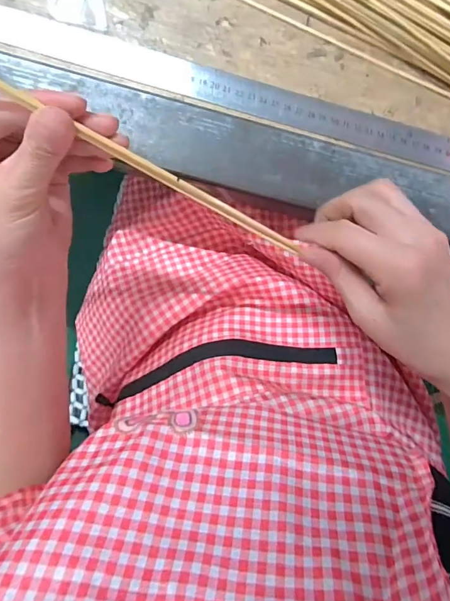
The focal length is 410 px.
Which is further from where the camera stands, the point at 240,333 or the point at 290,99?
the point at 240,333

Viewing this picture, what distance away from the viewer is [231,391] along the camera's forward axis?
32.8 centimetres

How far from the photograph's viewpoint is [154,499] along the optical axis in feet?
0.786

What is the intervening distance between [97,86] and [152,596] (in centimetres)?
32.0

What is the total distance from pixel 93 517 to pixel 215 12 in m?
0.355

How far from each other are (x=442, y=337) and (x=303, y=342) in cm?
14.6

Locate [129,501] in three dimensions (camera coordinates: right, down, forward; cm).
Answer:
(-5.0, 10.5, 23.7)

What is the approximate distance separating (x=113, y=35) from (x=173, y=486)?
0.322 meters

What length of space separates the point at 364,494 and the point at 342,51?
1.051ft

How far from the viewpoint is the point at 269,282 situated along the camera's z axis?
367 millimetres

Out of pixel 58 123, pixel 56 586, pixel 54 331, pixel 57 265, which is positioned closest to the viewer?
pixel 58 123

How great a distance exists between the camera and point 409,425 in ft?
1.216

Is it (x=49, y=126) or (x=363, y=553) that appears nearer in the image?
(x=49, y=126)

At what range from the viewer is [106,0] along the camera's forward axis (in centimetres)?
30.1

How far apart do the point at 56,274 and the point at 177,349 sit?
13.7 centimetres

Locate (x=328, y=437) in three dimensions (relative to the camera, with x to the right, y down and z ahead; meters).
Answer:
(0.067, 0.086, 0.272)

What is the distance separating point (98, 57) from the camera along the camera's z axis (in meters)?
0.304

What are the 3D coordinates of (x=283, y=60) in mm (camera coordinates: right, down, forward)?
(47, -196, 308)

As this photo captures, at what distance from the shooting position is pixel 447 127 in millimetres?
313

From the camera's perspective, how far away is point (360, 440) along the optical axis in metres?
0.275

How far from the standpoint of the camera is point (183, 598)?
20.3 cm

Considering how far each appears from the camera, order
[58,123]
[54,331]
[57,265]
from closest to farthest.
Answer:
[58,123]
[57,265]
[54,331]

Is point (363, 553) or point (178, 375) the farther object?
point (178, 375)
